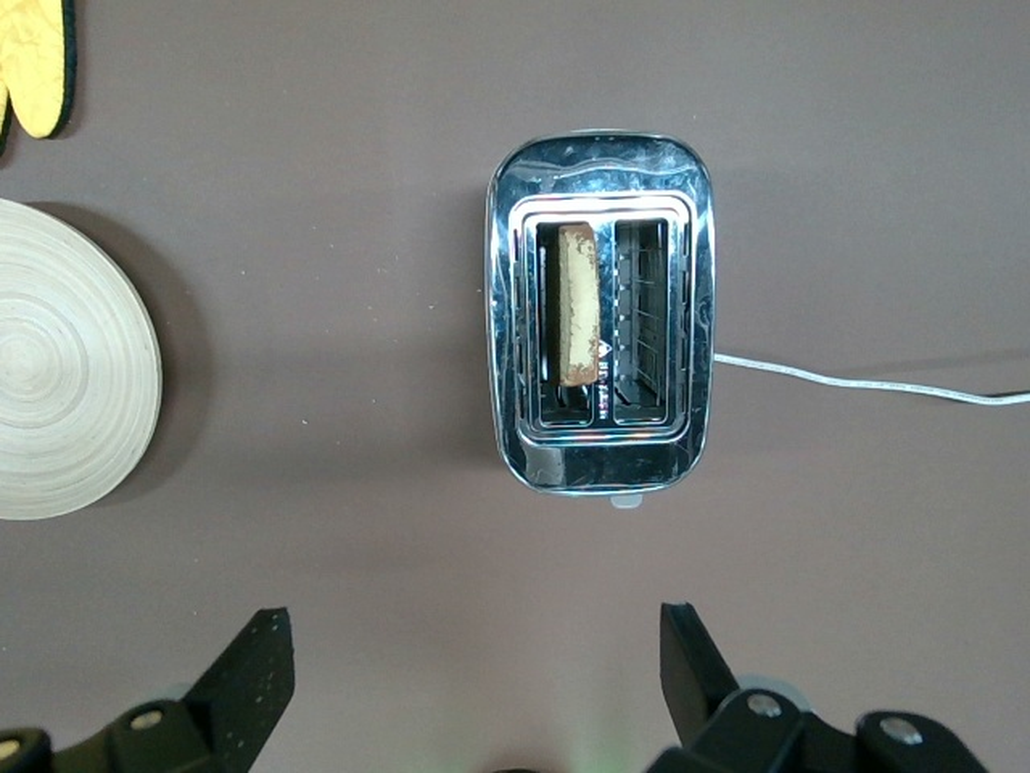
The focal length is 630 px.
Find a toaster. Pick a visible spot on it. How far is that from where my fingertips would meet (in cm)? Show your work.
Where the fingertips would meet: pixel (477, 615), depth: about 16.4 cm
Toaster: pixel (599, 216), depth: about 40.7 cm
Forward = object depth - fingertip depth = 40.7 - 16.4 = 24.3 cm
Right of the fingertips: about 6.4 cm
Down from the fingertips: about -17.2 cm
Distance = sqrt(forward^2 + right^2 + down^2) = sqrt(24.3^2 + 6.4^2 + (-17.2)^2) = 30.5 cm
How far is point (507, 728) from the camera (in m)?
0.693
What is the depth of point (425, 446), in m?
0.627
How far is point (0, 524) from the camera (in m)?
0.650
